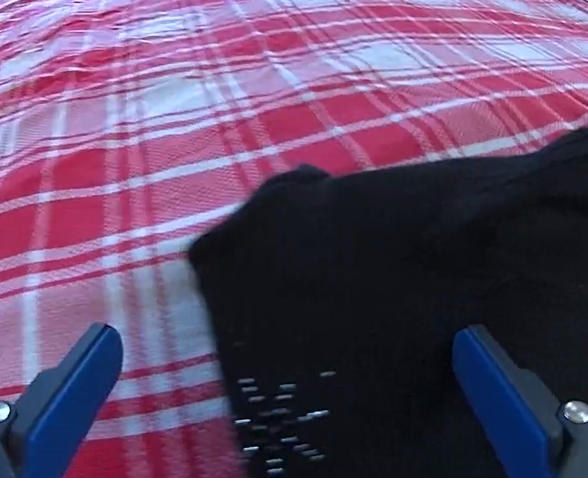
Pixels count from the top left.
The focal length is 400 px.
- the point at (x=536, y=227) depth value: 13.1 cm
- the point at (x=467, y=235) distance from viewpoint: 14.3 cm
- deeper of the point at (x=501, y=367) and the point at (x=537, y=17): the point at (x=537, y=17)
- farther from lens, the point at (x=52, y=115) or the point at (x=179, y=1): the point at (x=179, y=1)
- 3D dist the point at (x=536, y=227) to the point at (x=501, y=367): 6.8 cm
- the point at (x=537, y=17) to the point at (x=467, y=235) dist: 50.0 cm
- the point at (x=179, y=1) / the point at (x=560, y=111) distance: 42.1 cm
